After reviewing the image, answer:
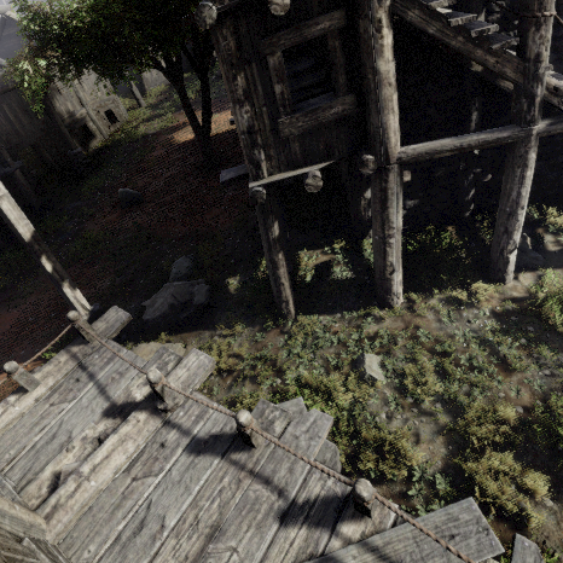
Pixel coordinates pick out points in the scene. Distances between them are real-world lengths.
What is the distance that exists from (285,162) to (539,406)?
5.79 m

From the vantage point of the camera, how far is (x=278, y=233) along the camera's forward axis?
25.0 feet

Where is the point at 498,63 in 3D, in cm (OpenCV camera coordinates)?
(331, -335, 572)

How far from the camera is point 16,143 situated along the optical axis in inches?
685

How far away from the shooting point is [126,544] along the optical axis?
4687 mm

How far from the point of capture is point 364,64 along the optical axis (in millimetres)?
5642

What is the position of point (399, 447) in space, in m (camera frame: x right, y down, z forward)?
(1.86, 2.60, 6.60)

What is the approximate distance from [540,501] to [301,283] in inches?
218

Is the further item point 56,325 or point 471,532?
point 56,325

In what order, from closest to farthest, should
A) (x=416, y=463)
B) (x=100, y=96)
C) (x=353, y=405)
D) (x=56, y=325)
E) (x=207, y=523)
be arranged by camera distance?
1. (x=207, y=523)
2. (x=416, y=463)
3. (x=353, y=405)
4. (x=56, y=325)
5. (x=100, y=96)

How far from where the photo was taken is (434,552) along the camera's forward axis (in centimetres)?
418

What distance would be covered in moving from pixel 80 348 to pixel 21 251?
10.5m

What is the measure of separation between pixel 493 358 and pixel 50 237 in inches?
614

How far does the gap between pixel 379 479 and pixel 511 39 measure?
6.96 meters

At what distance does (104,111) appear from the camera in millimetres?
23355

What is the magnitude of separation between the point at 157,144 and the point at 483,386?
18417mm

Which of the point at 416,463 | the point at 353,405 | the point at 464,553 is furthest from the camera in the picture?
the point at 353,405

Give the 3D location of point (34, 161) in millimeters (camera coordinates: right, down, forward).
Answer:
(-14997, -7334, 22144)

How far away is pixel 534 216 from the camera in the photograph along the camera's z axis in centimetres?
955

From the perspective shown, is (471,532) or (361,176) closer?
(471,532)

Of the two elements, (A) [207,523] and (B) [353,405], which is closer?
(A) [207,523]

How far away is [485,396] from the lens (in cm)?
699

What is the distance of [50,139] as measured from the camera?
62.3 feet
